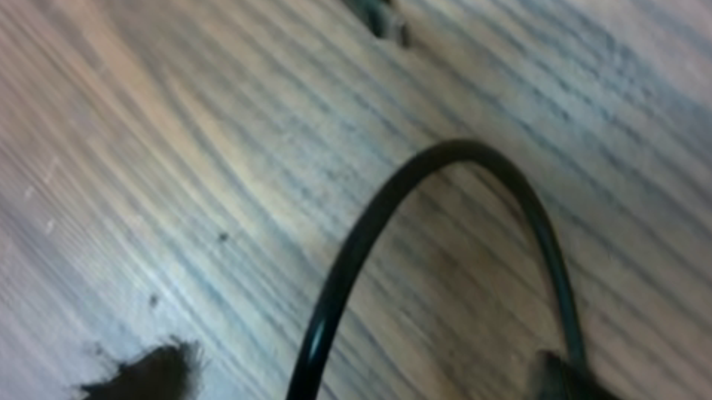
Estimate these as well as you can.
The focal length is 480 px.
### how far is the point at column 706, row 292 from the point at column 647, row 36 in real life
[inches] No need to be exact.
Approximately 3 inches

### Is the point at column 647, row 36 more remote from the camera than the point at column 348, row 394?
Nope

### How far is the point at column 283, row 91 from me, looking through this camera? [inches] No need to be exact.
Approximately 6 inches

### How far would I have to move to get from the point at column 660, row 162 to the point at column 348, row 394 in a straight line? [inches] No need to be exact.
Approximately 4 inches

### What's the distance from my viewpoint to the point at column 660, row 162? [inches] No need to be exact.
Approximately 5 inches

